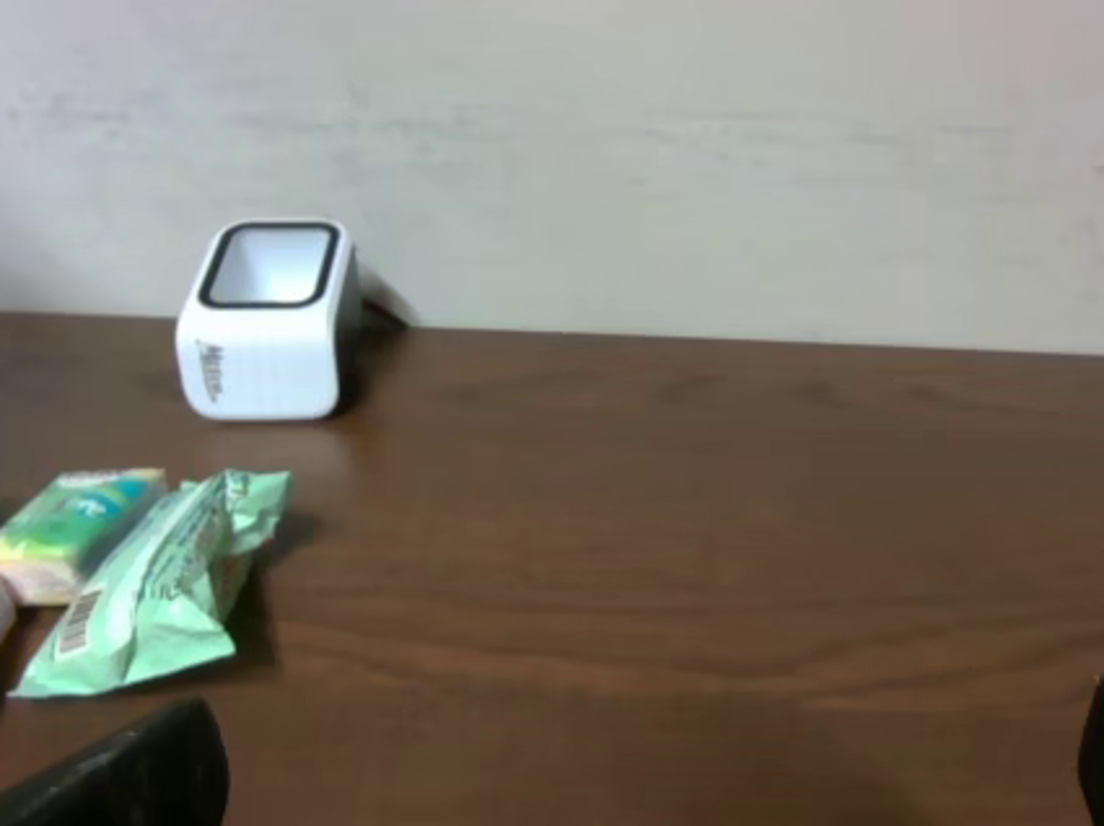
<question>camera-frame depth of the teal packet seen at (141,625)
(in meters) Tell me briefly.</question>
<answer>Around 0.298 m.</answer>
